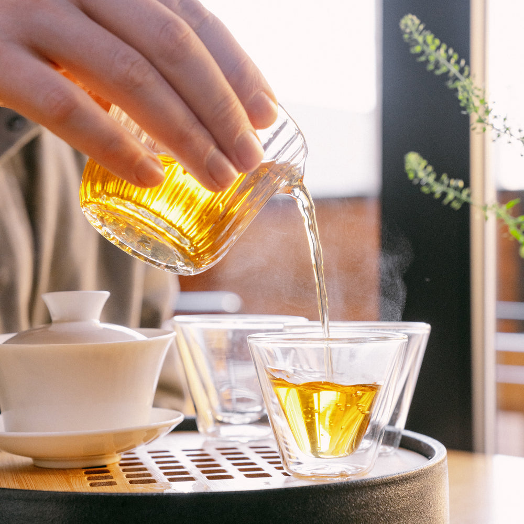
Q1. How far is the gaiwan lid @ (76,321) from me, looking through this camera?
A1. 19.3 in

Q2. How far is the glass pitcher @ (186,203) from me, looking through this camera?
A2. 17.5 in

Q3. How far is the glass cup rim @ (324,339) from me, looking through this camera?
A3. 17.6 in

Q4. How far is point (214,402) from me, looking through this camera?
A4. 22.8 in

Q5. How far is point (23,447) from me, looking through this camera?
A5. 18.4 in

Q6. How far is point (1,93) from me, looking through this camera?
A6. 16.7 in

